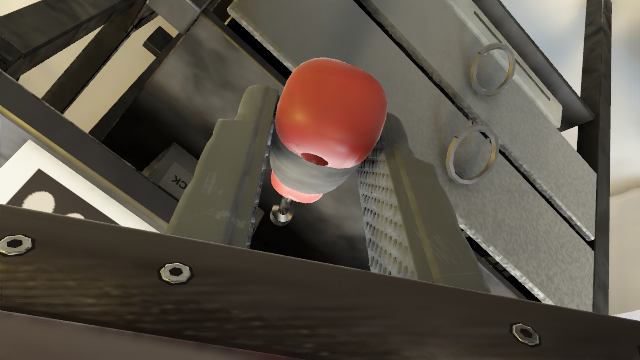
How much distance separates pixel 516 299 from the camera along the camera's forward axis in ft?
0.27

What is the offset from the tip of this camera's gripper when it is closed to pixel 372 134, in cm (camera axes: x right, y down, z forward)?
(1.6, 0.5, -3.9)

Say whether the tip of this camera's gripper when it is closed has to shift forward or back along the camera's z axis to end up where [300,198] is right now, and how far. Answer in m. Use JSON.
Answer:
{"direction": "forward", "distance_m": 0.043}

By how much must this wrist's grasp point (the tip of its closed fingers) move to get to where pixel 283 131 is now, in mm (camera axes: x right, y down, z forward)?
(-10, 4, -39)

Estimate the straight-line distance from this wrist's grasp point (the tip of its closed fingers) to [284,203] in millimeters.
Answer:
119

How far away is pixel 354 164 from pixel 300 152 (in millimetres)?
17

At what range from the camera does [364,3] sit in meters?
0.40

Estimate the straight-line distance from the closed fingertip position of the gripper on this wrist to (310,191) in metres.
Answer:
0.03

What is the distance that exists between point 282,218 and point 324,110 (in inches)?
8.06

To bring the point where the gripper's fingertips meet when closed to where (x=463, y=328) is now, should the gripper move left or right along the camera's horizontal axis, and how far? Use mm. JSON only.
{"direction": "right", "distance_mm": 21}

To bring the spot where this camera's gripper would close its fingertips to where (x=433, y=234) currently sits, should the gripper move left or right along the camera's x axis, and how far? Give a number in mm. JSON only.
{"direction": "right", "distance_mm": 26}

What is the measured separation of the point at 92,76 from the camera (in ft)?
2.18

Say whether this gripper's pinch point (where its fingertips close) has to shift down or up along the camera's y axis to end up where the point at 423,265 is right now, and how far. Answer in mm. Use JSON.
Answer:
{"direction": "down", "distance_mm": 36}

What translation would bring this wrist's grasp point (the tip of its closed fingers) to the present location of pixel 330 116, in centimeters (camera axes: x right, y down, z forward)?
(0.3, 0.1, -4.4)

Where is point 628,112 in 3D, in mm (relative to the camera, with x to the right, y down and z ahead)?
(588, -129, 966)

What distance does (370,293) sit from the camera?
0.07m

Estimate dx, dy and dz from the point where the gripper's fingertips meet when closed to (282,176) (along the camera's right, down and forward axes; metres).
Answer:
(-0.014, 0.017, 0.004)

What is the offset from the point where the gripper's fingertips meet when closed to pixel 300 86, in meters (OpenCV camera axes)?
(-0.005, -0.008, -0.041)

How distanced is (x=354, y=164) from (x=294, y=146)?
0.063 feet

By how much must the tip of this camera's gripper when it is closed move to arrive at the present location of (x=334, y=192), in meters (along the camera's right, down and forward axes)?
(0.012, 0.028, 0.210)
